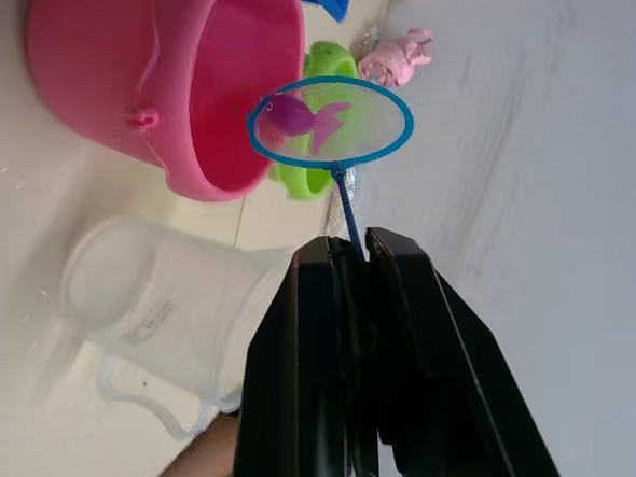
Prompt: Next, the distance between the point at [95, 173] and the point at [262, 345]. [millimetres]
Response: 241 mm or so.

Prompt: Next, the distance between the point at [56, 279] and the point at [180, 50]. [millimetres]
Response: 180 mm or so.

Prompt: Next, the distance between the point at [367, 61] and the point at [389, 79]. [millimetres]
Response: 42 mm or so.

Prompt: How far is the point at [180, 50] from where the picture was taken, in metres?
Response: Roughly 0.156 m from the viewpoint.

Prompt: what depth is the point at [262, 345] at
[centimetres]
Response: Looks like 6.5 cm.

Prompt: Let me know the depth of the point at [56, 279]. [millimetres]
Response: It's 262 mm away.

